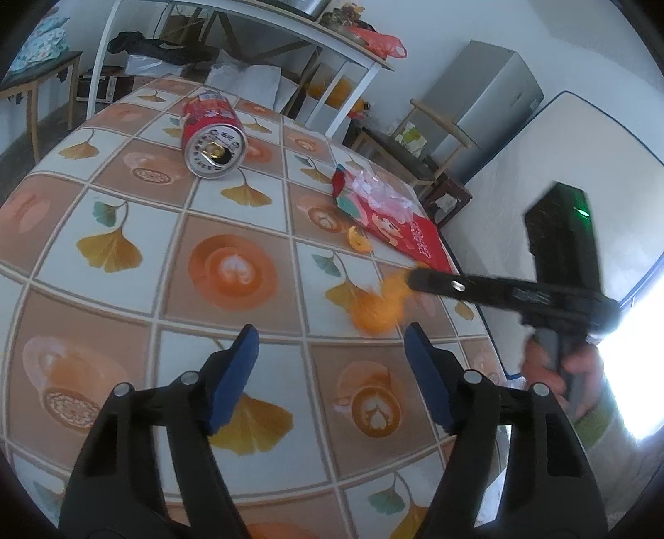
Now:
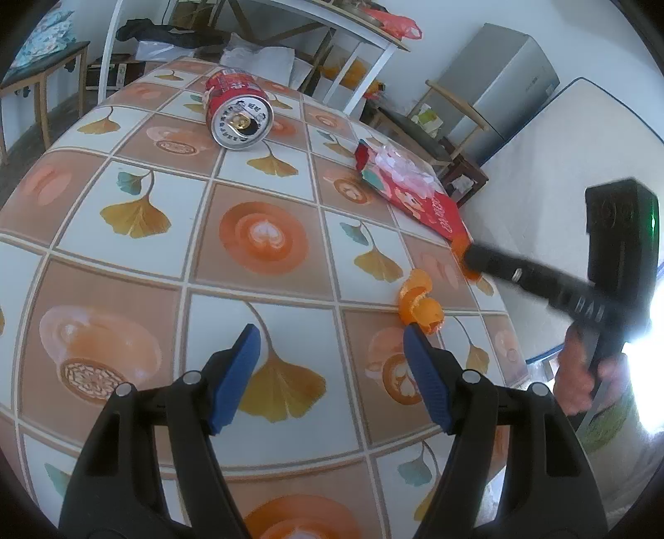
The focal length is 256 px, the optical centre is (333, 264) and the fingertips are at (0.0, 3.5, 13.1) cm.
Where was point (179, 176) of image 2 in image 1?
[152, 207]
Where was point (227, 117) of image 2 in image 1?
[201, 146]
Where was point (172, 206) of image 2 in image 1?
[144, 239]
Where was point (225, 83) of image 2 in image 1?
[200, 110]
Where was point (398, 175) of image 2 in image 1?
[374, 201]
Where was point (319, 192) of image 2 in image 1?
[292, 222]
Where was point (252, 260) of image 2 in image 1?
[220, 296]
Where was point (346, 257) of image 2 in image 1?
[317, 290]
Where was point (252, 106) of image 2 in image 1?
[225, 135]
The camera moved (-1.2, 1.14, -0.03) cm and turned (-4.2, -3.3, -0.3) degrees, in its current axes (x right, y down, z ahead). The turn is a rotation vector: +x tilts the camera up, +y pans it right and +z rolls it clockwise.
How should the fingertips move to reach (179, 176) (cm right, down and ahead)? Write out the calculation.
Same point in image 1: (152, 207)
Lens distortion: too large to triangulate
Depth by eye ≈ 16.5 cm
Right of the camera ≈ -12.1 cm
Down from the camera ≈ -6.9 cm
From the fingertips = (right, down, depth) - fingertips = (-12.1, -6.9, 16.5) - (0.0, 3.5, 13.1) = (-12.1, -10.4, 3.4) cm
Is that point where the fingertips would close? no
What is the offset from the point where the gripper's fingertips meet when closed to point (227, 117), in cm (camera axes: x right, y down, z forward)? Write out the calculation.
Same point in image 1: (201, 146)
Lens distortion: too large to triangulate
Depth by eye ≈ 18.3 cm
Right of the camera ≈ -9.3 cm
Down from the camera ≈ -12.9 cm
From the fingertips = (right, down, depth) - fingertips = (-9.3, -12.9, 18.3) - (0.0, 3.5, 13.1) = (-9.3, -16.4, 5.2) cm
Is that point where the fingertips would close? no
